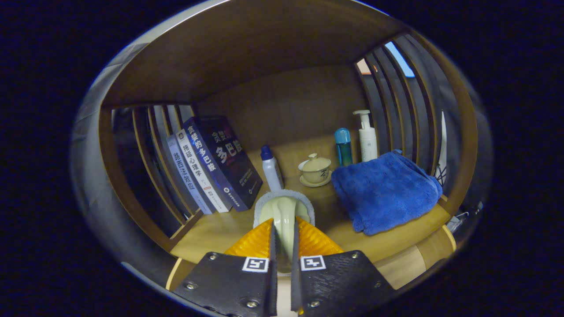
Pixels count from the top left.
### i need the depth for the bench at (211, 233)
Report lengths in m. Answer in JSON.
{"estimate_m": 0.250}

### What's the depth to the spot at pixel (265, 185), in m? Answer in JSON.
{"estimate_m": 0.437}

### Find the depth of the spot at pixel (387, 141). Report lengths in m. Answer in JSON.
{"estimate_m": 0.316}

### Estimate the distance from the camera to the blue cap at (267, 152). Report lengths in m. Answer in JSON.
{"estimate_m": 0.345}

